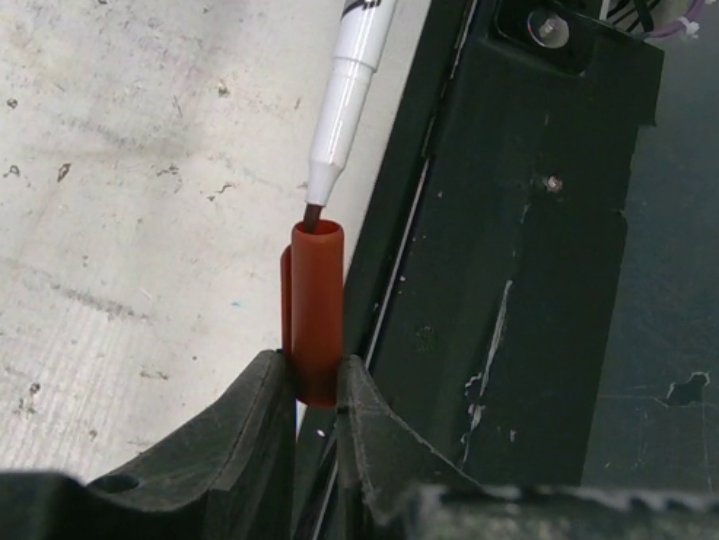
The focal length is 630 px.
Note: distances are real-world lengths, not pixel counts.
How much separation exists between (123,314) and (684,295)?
0.337 meters

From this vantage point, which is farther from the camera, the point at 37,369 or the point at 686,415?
the point at 686,415

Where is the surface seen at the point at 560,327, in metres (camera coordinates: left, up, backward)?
(-0.118, -0.034, -0.374)

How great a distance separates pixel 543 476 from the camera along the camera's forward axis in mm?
348

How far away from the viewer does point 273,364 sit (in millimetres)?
130

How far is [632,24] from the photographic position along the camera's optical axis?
0.456 metres

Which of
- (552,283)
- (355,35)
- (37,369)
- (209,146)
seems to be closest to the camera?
(355,35)

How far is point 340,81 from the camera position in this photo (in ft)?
0.415

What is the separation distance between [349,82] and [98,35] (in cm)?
27.1

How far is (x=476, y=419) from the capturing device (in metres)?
0.344

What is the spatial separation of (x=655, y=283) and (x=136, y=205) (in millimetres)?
313

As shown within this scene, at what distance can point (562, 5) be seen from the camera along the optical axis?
1.399 ft

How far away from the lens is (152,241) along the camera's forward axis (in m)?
0.321

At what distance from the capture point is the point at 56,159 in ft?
1.042

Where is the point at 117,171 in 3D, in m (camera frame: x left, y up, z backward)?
(0.126, 0.051, -0.325)

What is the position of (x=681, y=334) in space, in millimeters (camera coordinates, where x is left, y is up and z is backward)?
(-200, -41, -397)

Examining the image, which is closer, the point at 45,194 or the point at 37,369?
the point at 37,369

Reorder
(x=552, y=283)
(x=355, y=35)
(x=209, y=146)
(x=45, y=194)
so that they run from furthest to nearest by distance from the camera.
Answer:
(x=552, y=283) > (x=209, y=146) > (x=45, y=194) > (x=355, y=35)

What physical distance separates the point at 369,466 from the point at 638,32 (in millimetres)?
456

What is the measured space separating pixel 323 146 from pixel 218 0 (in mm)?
281

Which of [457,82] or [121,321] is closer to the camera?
[121,321]

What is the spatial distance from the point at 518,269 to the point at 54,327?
0.255 metres

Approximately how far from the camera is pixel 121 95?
33.6 cm
